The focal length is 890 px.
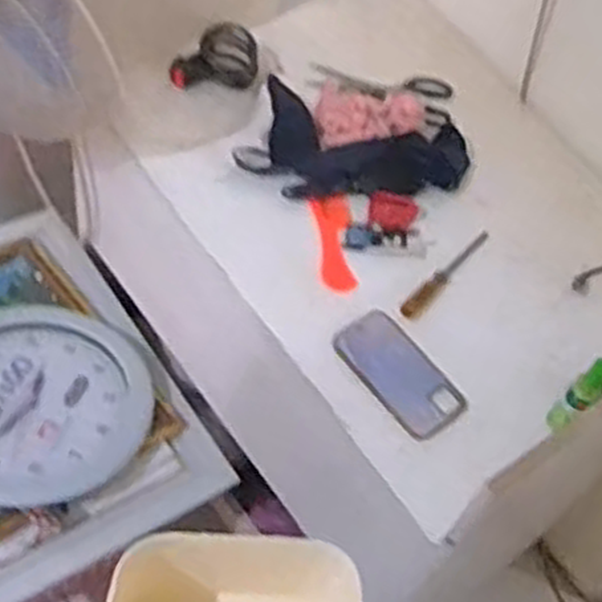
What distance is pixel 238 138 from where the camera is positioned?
3.640 feet

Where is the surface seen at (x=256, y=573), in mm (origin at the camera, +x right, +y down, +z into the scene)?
(-26, 161, 521)

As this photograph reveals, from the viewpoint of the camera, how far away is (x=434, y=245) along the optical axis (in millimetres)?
1063

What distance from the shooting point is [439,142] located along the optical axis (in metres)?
1.14

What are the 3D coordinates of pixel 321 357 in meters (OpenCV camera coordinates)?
(0.024, 0.062, 0.960)

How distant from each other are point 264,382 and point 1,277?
1.416 ft

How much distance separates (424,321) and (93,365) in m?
0.48

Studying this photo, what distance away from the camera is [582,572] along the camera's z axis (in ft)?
5.15

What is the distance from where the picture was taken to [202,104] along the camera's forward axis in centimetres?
113.3

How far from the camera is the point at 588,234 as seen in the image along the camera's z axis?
112.4cm

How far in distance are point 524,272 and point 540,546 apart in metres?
0.73

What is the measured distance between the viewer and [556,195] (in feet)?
3.77

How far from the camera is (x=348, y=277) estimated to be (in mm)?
1018

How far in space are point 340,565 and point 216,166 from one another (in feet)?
2.16

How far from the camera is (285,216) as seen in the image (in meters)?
1.06

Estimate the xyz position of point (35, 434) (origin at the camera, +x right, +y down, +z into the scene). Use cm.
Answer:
(-33.3, 17.2, 116.7)

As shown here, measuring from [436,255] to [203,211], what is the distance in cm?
27.5

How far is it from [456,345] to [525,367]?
0.08 metres
